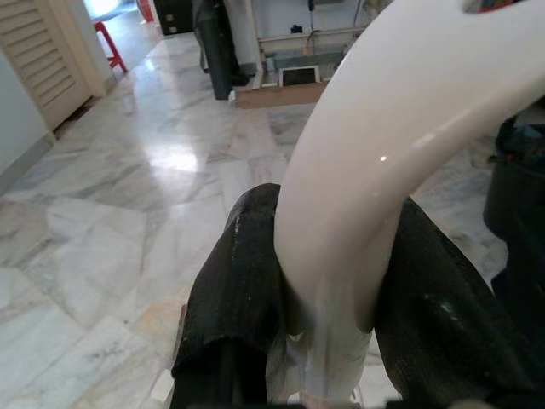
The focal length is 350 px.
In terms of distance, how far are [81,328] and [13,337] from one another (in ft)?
0.676

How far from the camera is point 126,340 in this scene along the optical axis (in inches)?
37.82

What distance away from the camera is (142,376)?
0.878 metres

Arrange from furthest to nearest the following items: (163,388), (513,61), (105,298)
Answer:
(105,298) > (163,388) > (513,61)

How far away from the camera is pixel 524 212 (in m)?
0.899

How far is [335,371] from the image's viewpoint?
3.40 inches

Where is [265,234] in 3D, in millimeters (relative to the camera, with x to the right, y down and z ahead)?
(-1, 7, 68)

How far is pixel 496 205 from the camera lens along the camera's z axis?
3.329 ft

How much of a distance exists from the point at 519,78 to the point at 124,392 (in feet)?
3.343

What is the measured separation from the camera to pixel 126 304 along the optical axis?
3.455ft

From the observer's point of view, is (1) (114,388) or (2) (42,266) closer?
(1) (114,388)

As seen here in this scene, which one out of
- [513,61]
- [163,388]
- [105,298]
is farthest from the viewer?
[105,298]

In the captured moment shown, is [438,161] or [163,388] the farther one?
[163,388]

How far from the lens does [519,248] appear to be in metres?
0.803

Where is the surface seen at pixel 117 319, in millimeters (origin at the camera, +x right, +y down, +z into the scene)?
(-453, 348, 1018)

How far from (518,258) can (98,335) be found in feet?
3.684

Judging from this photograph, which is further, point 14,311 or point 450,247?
point 14,311

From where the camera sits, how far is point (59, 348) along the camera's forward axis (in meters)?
0.972

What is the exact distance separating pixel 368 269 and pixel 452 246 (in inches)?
1.17

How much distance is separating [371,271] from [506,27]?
49mm

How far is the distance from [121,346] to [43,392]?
0.658 ft

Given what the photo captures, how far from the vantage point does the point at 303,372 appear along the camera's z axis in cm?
8.4

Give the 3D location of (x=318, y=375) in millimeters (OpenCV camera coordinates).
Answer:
(12, 43, 84)
